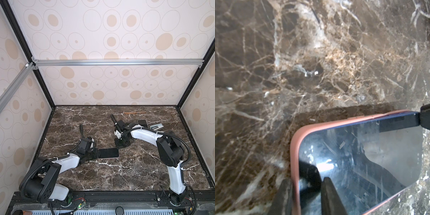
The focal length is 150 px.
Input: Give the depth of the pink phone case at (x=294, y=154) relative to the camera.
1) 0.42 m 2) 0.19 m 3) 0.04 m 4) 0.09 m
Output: 4) 0.09 m
